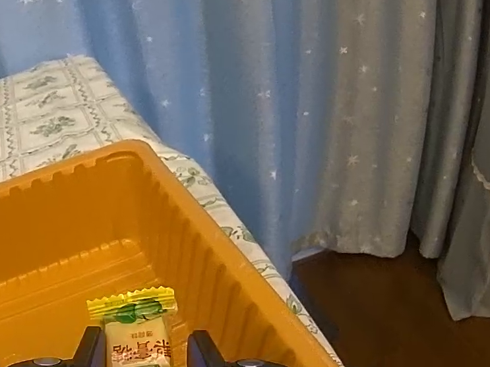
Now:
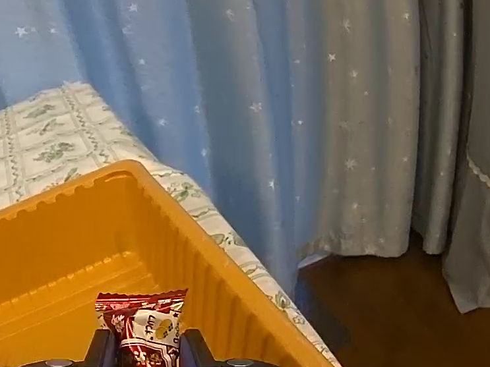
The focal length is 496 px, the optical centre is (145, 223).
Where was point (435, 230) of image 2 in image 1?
[433, 234]
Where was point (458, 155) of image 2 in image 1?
[463, 159]
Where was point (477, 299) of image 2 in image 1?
[471, 307]
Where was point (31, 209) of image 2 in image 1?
[25, 187]
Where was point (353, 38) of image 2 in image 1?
[366, 32]
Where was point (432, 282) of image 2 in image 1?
[426, 286]
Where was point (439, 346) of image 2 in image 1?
[429, 352]
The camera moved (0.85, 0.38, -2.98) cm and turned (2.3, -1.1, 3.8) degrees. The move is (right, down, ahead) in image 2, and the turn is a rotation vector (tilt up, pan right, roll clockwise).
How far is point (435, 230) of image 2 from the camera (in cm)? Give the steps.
Same point in image 1: (433, 234)
Lens distortion: too large to triangulate
Depth ~ 120.5 cm
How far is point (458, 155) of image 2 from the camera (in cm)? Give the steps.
Same point in image 1: (463, 159)
Lens distortion: too large to triangulate
Depth ~ 108.0 cm
